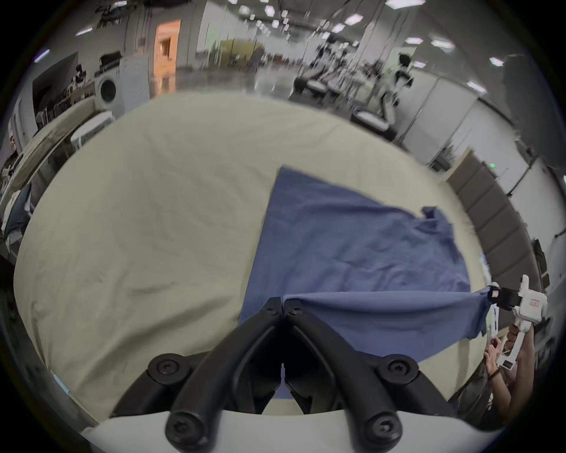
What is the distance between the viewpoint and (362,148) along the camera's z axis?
0.531m

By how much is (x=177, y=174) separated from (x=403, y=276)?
431mm

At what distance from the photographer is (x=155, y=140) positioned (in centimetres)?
30.1

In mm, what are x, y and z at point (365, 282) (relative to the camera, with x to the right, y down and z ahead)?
(117, 79, 214)

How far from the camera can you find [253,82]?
3.105 m

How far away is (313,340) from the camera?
6.8 centimetres

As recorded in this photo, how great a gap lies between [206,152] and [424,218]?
0.565 m

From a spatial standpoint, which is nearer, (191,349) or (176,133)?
(191,349)

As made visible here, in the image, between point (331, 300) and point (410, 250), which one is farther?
point (410, 250)

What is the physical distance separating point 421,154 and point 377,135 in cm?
104.5

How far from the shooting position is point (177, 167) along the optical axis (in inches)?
10.33

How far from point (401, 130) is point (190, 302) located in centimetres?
408.0

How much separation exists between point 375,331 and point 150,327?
251 mm

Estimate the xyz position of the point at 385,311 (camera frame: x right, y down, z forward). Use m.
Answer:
(0.120, 0.099, 0.158)

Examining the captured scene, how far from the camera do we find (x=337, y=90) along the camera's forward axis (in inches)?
133.26

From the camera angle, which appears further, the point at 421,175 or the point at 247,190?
the point at 421,175

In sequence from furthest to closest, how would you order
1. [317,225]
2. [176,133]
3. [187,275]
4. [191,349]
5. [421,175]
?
[421,175] > [176,133] > [317,225] > [187,275] > [191,349]

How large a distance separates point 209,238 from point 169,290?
0.083m

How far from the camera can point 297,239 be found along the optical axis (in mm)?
233

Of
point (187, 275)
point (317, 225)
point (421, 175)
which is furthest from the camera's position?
point (421, 175)

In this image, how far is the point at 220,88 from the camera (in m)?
2.332

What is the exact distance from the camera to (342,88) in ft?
11.269

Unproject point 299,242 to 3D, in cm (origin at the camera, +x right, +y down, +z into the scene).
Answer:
(2.3, 2.1, 23.0)
